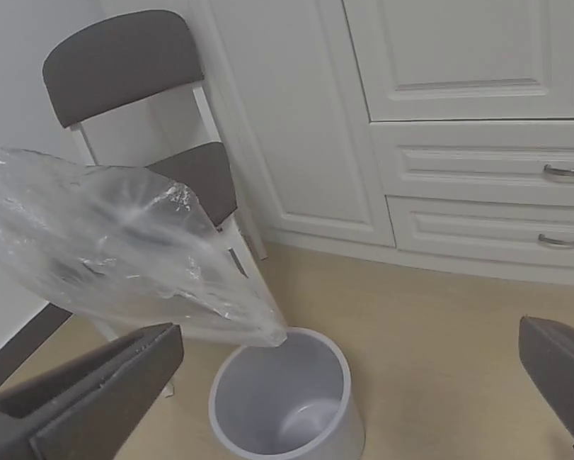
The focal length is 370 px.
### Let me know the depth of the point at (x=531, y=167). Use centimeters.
57.4 centimeters.

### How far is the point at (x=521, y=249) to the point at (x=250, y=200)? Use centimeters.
76.6 centimeters.

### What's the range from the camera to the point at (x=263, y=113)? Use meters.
0.861 meters.

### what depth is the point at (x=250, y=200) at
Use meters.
1.137 meters.

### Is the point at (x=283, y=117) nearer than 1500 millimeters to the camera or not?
Yes.

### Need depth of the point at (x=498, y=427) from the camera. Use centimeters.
59.2 centimeters.

